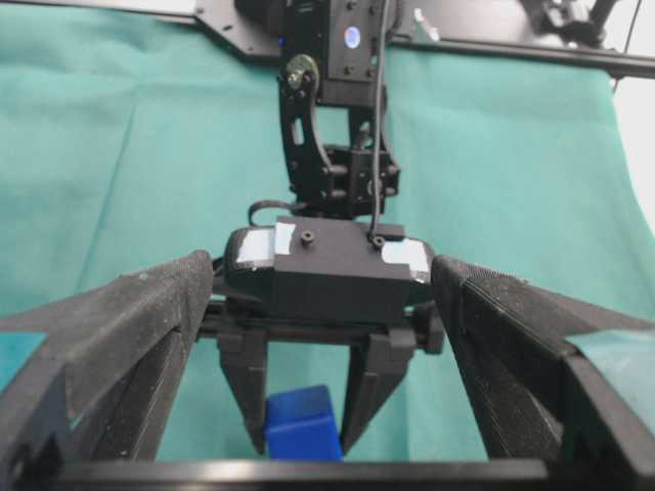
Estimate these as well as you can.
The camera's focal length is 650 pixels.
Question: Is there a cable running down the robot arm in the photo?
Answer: Yes, a dark cable runs down along the arm.

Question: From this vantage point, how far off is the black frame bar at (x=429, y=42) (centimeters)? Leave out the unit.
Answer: 66.8

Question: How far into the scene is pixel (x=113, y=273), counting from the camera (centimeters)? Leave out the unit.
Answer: 48.0

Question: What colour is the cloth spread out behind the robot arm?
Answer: The cloth is green with a slight teal tint.

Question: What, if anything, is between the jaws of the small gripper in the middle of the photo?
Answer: A small block is between its jaws.

